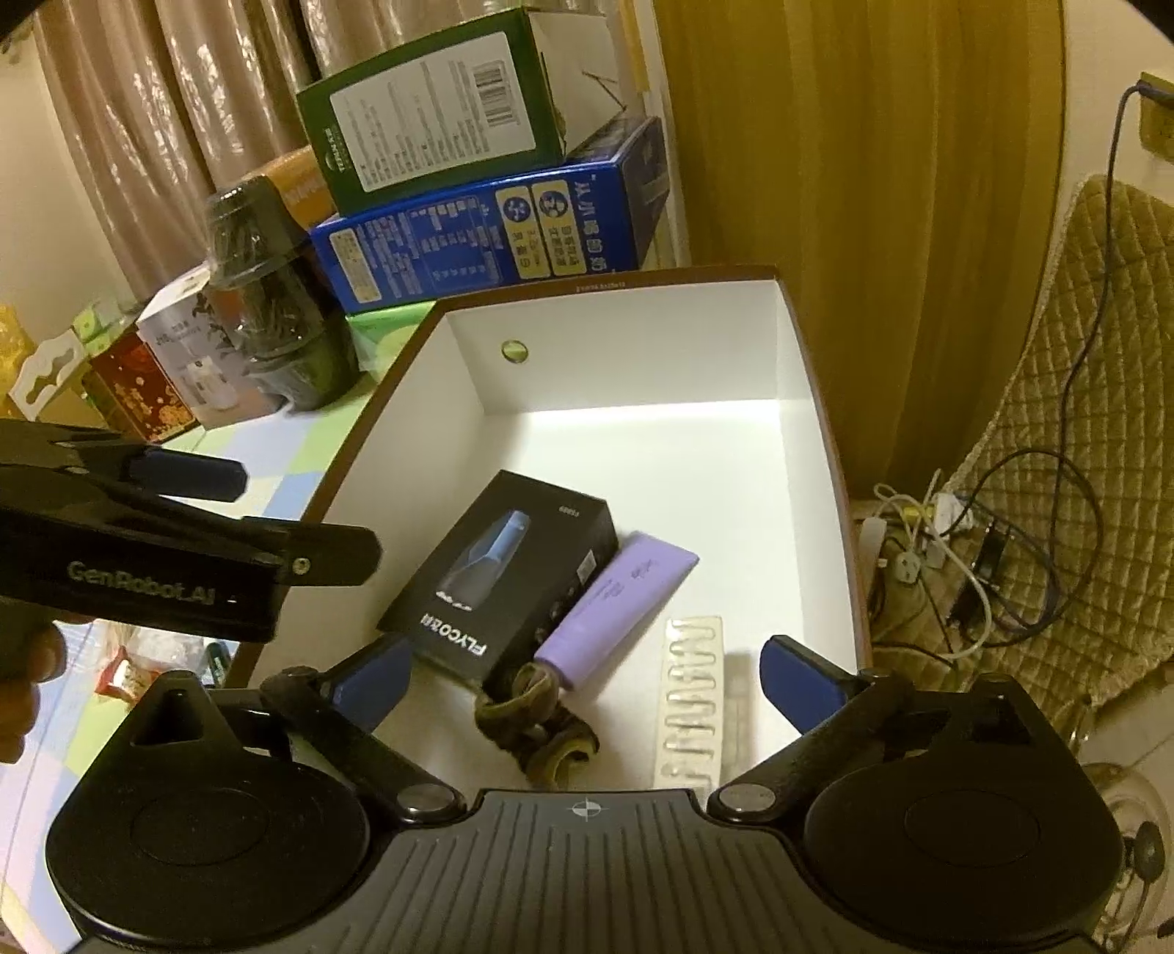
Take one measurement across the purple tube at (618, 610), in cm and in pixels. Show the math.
True span ≈ 3.2 cm
Edges: (590, 586), (635, 625)
Span in the image = √((635 - 590)² + (625 - 586)²) = 60 px
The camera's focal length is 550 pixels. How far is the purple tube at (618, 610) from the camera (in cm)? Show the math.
Depth = focal length · true span / span in the image = 550 · 3.2 / 60 = 29.3 cm
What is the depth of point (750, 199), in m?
0.506
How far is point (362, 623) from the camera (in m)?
0.283
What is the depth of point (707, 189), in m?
0.504
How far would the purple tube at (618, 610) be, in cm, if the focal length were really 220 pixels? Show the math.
Depth = focal length · true span / span in the image = 220 · 3.2 / 60 = 11.7 cm
